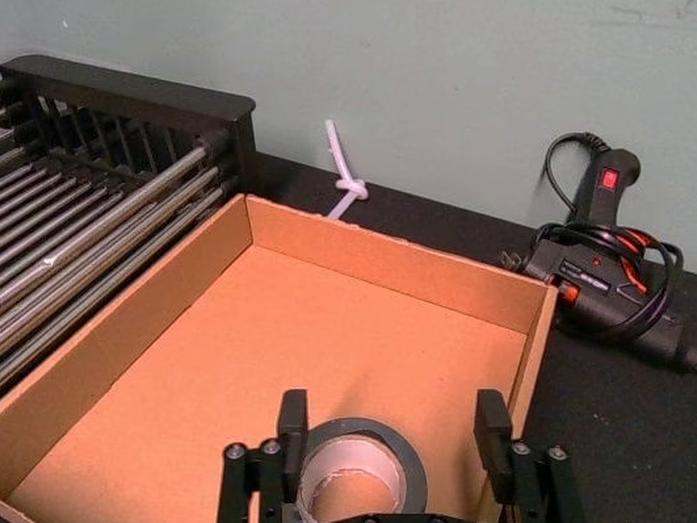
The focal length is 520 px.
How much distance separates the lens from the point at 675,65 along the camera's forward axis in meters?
0.275

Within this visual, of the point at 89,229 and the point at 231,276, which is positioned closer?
the point at 89,229

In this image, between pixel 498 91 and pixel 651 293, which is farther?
pixel 498 91

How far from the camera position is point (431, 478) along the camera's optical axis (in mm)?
229

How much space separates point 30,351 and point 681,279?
368 mm

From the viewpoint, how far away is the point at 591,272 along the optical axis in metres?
0.275

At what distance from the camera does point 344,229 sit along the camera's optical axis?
1.015 ft

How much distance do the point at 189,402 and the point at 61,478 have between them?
61mm

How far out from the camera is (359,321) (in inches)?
11.86

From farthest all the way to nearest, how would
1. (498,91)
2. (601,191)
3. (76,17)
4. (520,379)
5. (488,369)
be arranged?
1. (76,17)
2. (498,91)
3. (601,191)
4. (488,369)
5. (520,379)

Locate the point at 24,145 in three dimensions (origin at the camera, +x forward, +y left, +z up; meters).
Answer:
(0.410, 0.251, 0.090)

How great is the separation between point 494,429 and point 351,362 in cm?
12.2

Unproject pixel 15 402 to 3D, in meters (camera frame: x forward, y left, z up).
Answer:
(0.222, 0.139, -0.059)

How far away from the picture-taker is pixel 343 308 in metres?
0.310

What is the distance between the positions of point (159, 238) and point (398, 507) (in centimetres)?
18.6

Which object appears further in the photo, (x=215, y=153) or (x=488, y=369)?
(x=215, y=153)

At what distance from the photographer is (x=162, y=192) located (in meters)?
0.289

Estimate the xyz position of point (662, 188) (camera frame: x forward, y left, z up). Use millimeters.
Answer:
(318, -201, 47)

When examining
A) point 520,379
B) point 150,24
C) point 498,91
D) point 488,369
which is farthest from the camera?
point 150,24

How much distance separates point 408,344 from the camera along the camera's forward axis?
28.7 cm

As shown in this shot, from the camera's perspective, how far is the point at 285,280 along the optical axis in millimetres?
329

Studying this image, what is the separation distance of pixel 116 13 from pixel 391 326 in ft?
1.225

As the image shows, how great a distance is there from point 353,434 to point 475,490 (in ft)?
0.198
